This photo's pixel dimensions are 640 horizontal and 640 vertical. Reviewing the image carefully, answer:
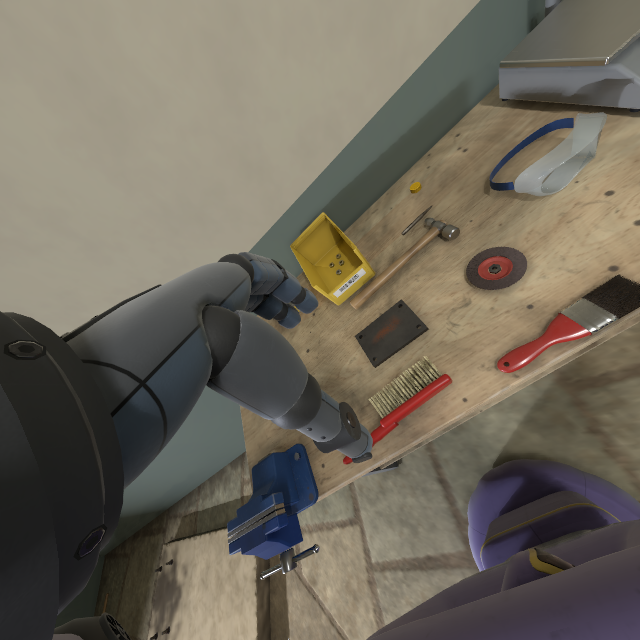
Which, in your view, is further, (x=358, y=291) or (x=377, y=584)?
(x=377, y=584)

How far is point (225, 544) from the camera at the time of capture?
1570 mm

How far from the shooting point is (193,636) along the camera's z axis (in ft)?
4.759

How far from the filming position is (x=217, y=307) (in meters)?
0.073

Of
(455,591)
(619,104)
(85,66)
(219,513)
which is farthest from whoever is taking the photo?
(219,513)

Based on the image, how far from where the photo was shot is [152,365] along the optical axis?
4.8 centimetres

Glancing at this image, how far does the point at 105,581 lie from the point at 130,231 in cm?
375.9

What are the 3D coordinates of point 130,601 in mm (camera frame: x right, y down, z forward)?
(-1654, 2457, 2034)

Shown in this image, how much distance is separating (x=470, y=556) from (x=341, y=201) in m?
1.480

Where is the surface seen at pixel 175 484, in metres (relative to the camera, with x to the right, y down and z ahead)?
(-1.162, 1.323, 1.874)

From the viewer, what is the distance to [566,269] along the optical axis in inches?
16.36

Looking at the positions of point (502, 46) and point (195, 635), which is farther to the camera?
point (195, 635)

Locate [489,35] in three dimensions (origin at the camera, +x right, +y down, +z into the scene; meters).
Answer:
(0.428, -0.718, 0.588)

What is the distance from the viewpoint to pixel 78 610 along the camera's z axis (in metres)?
2.213

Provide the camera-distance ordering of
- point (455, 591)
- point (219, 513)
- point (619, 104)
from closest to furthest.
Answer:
1. point (455, 591)
2. point (619, 104)
3. point (219, 513)

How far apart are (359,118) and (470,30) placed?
32.0 cm

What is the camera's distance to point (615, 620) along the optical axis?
0.481 ft

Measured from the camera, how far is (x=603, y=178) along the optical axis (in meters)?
0.435

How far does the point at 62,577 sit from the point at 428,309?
1.910 ft

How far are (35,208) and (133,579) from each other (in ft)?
10.638

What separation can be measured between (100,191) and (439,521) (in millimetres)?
1679

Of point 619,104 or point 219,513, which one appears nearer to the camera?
point 619,104

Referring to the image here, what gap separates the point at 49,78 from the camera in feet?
1.341
